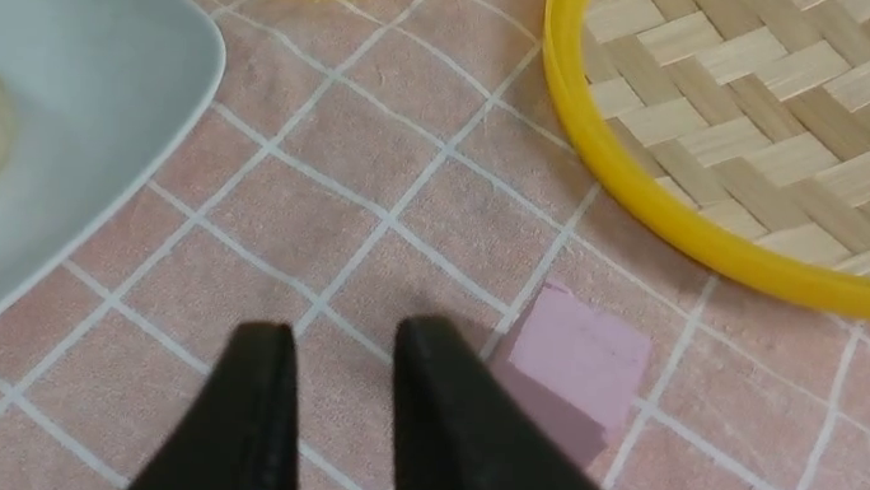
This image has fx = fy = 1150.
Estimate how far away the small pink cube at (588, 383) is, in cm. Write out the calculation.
Physical size ≈ 3.7 cm
Opposite edges: (514, 328), (629, 414)
Size in pixels = √((629 - 514)² + (414 - 328)²) = 144 px
Distance = focal length · physical size / size in pixels = 1150 · 3.7 / 144 = 29.5 cm
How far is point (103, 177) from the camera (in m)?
0.351
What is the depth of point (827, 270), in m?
0.374
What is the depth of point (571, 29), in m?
0.446
